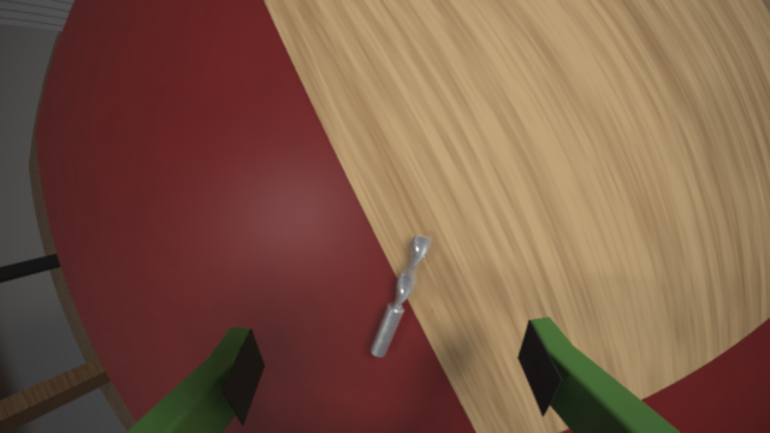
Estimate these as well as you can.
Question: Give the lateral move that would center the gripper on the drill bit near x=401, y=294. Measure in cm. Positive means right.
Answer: 0.6

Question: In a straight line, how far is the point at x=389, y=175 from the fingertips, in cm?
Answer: 8.5

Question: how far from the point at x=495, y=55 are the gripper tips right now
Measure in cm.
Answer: 13.5

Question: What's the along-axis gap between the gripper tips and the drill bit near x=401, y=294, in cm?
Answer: 5.0

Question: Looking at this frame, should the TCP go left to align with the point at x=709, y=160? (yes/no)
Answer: No.

